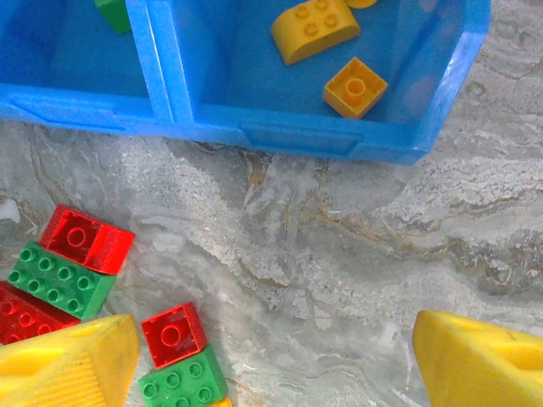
Prompt: As the wrist camera sees it, which direction, left or right, takes the gripper away from contact with the long green brick @ (x=59, y=280)?
Response: Right.

Prompt: To tow the small red square brick @ (x=174, y=332) closer to the centre of the photo, which side of it should the rope be tied to, right or left?
Response: Right.

Prompt: To wedge a folded napkin into the gap between the curved yellow brick @ (x=316, y=30) and the long green brick @ (x=59, y=280), which side of the curved yellow brick @ (x=316, y=30) should it go against, from the camera's view: right or left?
Response: Left.

Prompt: Using top-left origin pixel coordinates, which of the small red square brick @ (x=174, y=332) or the curved yellow brick @ (x=316, y=30) has the minimum vertical coordinate?
Response: The curved yellow brick.

Prompt: Asked to hand over the left-hand one of the two as seen in the picture, which would you give, the curved yellow brick @ (x=316, y=30) or the small red square brick @ (x=174, y=332)?
Response: The small red square brick.

